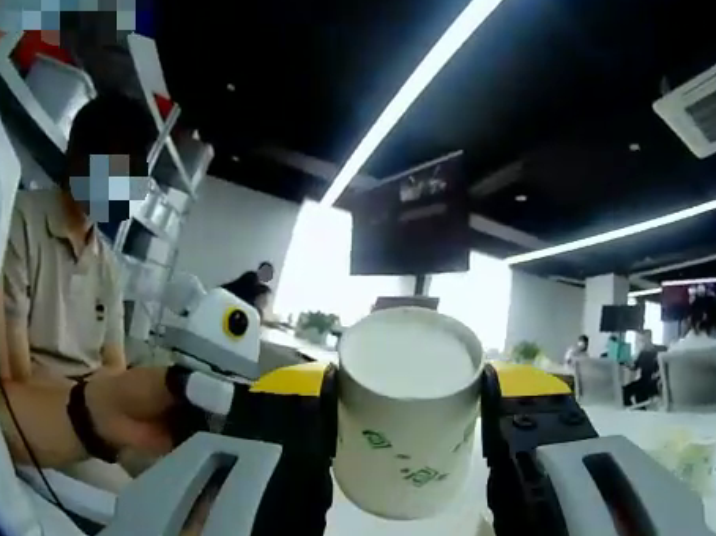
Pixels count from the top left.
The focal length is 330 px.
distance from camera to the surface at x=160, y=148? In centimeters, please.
188 cm
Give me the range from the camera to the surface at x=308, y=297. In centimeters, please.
506 cm
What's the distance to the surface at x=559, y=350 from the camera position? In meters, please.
5.36 m
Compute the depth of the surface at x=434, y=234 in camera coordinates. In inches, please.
39 in
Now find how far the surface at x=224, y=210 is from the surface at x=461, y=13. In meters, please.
4.43 m
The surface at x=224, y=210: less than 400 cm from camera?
no
